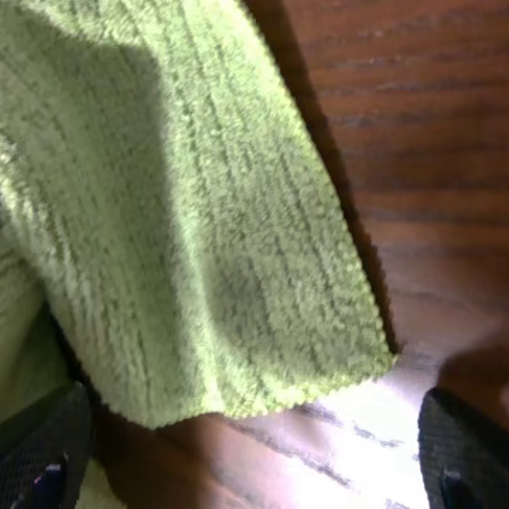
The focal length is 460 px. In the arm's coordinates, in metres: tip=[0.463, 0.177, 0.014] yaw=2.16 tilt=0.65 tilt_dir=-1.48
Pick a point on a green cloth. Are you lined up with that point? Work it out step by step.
Green cloth: pixel (62, 161)
Where the gripper would land if lowered straight down: (291, 391)
Gap right in the picture ≈ -0.061 m
Gap up in the picture ≈ 0.055 m
Picture right, in the arm's axes = (cos(yaw), sin(yaw)) = (cos(2.16), sin(2.16)) = (-0.556, 0.831)
Picture up, in the arm's axes = (-sin(yaw), cos(yaw)) = (-0.831, -0.556)
Move = gap right · picture right + gap up · picture up = -0.061 · (-0.556, 0.831) + 0.055 · (-0.831, -0.556) = (-0.012, -0.081) m
Goal = tip + move = (0.463, 0.177) + (-0.012, -0.081) = (0.451, 0.096) m
Length of the move = √((-0.012)² + (-0.081)²) = 0.082 m
Lined up (within 0.02 m)? 0.082 ≥ 0.02, so no
